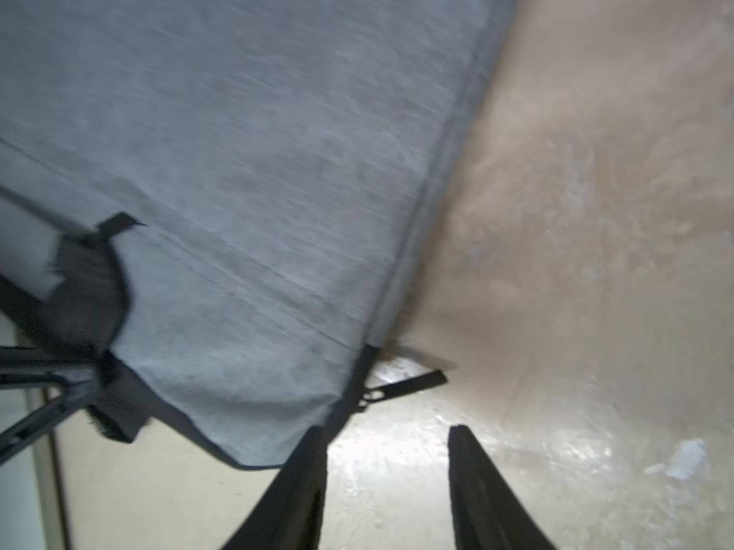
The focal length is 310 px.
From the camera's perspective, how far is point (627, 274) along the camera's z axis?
109 millimetres

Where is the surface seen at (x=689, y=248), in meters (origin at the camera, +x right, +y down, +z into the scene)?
(0.116, -0.009, 0.103)

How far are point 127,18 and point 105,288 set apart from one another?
11.1 cm

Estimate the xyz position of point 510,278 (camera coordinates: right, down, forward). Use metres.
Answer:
(0.060, 0.001, 0.123)

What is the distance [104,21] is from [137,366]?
0.477 ft

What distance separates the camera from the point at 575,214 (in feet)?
0.375

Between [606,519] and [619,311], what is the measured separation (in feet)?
0.251

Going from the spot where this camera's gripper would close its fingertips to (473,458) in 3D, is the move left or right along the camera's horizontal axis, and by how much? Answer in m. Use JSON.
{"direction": "right", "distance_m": 0.020}

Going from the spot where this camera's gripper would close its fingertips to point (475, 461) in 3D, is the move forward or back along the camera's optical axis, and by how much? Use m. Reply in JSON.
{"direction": "back", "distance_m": 0.019}

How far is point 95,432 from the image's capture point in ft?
0.709

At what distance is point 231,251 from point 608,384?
0.515 ft

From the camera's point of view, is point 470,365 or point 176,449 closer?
point 470,365

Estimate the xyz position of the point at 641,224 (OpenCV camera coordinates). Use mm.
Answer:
(102, -17, 107)

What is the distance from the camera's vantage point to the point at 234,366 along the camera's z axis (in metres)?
0.136

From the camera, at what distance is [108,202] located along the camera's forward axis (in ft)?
0.493

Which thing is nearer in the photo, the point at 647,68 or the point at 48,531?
the point at 647,68

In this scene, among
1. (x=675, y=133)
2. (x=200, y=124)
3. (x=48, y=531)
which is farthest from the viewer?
(x=48, y=531)

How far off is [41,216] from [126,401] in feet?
0.310

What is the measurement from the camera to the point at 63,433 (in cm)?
22.8

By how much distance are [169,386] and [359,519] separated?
0.107 m

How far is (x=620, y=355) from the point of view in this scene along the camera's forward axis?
0.364 feet

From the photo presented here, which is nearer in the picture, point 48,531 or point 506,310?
point 506,310

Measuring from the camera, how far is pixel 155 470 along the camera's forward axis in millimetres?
197

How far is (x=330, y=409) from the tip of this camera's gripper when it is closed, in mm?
44

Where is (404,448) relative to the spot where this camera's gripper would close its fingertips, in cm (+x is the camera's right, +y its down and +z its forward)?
(1.0, 2.4, 4.5)

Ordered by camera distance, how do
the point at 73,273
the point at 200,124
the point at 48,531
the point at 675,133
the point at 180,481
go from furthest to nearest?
the point at 48,531, the point at 180,481, the point at 73,273, the point at 200,124, the point at 675,133

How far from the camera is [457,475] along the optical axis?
86 mm
